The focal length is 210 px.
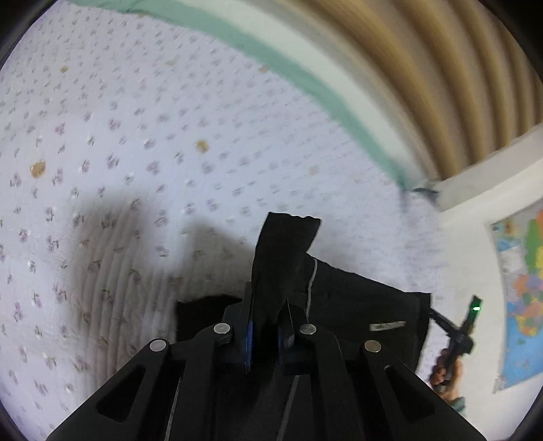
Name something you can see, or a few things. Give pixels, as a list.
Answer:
- black garment (356,305)

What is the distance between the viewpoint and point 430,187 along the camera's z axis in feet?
2.73

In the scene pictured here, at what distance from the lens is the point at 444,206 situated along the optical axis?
783 millimetres

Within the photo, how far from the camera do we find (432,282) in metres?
0.66

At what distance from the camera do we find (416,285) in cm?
62.6
